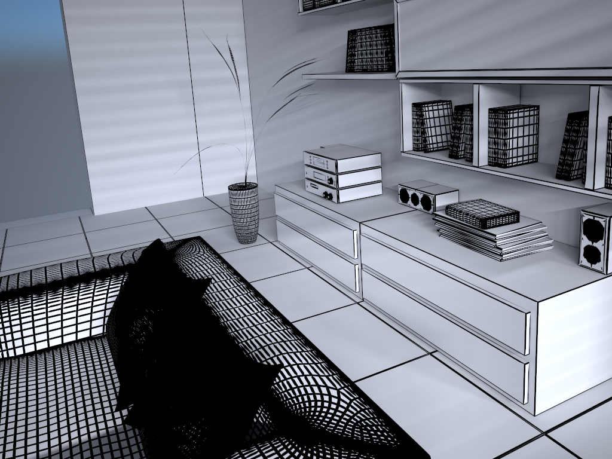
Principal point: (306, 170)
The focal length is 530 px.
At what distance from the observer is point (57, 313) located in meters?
2.02

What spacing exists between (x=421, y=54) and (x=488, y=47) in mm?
429

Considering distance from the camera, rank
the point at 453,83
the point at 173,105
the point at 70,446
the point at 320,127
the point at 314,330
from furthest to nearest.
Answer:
the point at 173,105
the point at 320,127
the point at 453,83
the point at 314,330
the point at 70,446

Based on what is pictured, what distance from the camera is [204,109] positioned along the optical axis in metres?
5.32

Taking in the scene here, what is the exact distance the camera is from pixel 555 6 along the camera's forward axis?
1874mm

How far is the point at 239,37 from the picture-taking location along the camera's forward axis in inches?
211

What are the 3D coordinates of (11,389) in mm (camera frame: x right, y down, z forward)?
(-972, 723, 1739)

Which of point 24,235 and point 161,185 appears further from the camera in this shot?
point 161,185

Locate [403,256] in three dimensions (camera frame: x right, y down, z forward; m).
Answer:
(0.45, 0.40, 2.46)

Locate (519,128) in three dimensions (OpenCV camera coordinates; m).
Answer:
(0.93, -0.19, 2.29)

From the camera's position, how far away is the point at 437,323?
2305mm

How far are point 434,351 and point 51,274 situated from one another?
1.66m

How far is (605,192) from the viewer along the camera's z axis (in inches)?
72.5

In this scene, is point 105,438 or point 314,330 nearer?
point 105,438

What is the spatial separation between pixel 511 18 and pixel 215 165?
3.87 m

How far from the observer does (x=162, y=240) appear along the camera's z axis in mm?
4146

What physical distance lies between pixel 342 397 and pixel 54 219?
14.7 ft

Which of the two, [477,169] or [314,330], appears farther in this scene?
[314,330]

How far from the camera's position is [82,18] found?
15.4 feet

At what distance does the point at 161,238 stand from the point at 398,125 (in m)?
2.12

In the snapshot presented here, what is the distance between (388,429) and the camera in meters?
1.11

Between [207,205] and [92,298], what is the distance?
304 centimetres

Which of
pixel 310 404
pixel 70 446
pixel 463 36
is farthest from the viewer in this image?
pixel 463 36
